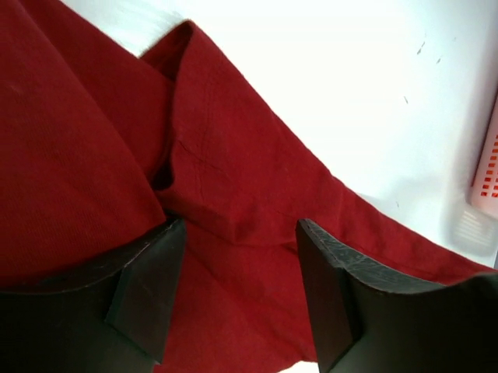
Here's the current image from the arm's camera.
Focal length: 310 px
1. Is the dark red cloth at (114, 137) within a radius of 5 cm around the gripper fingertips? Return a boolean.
False
